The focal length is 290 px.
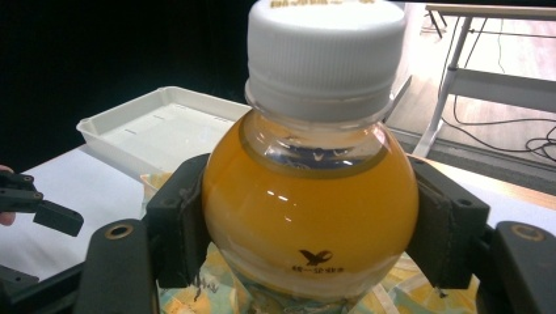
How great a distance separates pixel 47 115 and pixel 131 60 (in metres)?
0.395

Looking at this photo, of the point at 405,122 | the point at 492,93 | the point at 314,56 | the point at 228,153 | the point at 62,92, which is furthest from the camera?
the point at 405,122

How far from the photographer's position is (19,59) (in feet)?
3.100

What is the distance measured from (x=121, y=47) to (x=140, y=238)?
1379 mm

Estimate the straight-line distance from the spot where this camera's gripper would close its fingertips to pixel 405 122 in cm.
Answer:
185.4

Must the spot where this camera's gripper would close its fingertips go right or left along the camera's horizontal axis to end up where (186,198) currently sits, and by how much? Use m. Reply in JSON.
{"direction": "left", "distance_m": 0.033}

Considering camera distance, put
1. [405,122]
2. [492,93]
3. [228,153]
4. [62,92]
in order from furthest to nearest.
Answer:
[405,122] → [492,93] → [62,92] → [228,153]

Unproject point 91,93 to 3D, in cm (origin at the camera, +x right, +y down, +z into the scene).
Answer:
(-76.5, -26.5, 116.3)

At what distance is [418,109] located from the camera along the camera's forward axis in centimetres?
189.9

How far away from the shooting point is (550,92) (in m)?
1.298

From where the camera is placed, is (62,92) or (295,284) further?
(62,92)

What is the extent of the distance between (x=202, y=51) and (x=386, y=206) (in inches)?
62.57

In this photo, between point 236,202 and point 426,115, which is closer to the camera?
point 236,202

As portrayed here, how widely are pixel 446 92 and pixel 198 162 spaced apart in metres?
1.728

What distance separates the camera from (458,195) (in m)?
0.074

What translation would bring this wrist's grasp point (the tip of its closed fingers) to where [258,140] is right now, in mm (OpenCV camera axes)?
(-14, -13, -40)

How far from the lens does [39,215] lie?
0.243 meters

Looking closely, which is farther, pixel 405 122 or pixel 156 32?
pixel 405 122

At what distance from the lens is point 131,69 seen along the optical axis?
126.2cm

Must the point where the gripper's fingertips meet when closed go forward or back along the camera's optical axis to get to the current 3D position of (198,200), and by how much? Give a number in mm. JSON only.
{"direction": "back", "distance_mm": 33}

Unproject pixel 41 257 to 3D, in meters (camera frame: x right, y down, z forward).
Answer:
(-0.256, 0.108, 0.307)

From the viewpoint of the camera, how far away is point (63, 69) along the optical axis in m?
1.056

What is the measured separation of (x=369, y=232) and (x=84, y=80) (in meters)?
1.358

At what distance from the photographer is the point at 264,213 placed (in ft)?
0.222

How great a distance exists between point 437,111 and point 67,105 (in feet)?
5.816

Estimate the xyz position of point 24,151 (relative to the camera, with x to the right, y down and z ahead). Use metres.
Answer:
(-0.953, -0.025, 1.065)

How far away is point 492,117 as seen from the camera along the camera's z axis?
178.6cm
